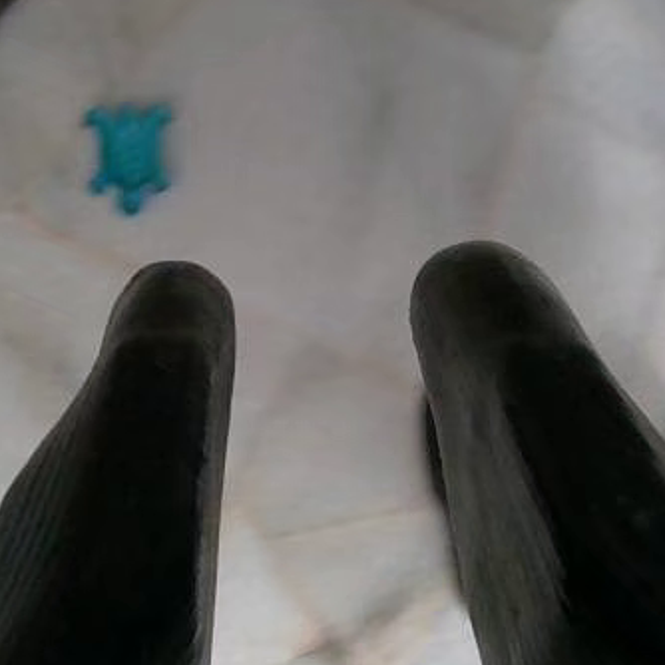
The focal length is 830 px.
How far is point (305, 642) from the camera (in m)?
0.64
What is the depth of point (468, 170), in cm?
65.5
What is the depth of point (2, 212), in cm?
67.9
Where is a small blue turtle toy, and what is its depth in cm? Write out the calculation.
Pixel: (132, 152)
Endpoints: (128, 104), (128, 214)
Size in pixels = 214 - 104 = 110 px
Real size: about 8.8 cm
Distance from the camera = focal length * real size / size in pixels = 830 * 8.8 / 110 = 66.4 cm
